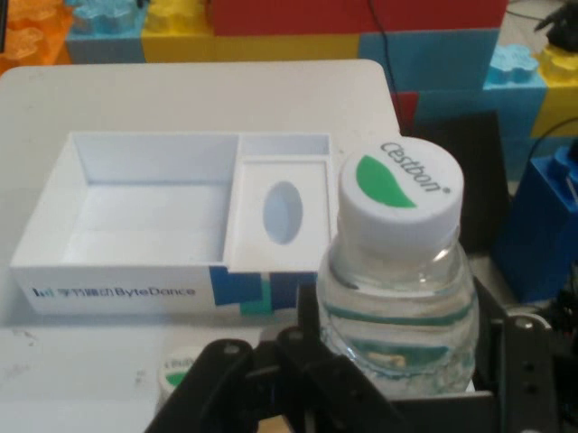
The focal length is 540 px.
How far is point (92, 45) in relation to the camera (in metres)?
1.128

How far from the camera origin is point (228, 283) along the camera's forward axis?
51.4 cm

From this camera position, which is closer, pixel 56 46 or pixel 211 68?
pixel 211 68

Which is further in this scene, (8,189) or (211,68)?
(211,68)

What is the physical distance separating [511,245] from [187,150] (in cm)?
84.8

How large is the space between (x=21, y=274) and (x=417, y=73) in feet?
3.214

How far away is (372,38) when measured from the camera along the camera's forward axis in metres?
1.158

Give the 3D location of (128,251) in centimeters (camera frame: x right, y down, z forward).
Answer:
(-17.9, 3.9, 60.9)

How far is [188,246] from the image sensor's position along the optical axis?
61.4 centimetres

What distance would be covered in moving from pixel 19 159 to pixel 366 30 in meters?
0.734

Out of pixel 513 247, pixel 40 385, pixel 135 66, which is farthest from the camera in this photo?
pixel 513 247

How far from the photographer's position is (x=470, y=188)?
4.253 feet

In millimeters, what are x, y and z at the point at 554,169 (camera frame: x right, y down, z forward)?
(508, -90, 1060)

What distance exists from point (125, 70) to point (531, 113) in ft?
3.206

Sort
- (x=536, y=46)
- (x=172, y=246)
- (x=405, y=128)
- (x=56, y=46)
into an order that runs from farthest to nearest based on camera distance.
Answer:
(x=536, y=46)
(x=405, y=128)
(x=56, y=46)
(x=172, y=246)

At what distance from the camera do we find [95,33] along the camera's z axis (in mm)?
1128

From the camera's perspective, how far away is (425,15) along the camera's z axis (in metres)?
1.133

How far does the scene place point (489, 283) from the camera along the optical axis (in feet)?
4.115

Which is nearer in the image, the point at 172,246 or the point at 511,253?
the point at 172,246

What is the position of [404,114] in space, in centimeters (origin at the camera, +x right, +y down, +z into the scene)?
(27.5, -24.5, 131.6)

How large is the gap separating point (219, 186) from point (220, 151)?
5.3cm

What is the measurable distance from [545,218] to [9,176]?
36.84 inches

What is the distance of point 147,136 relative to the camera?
63.1cm
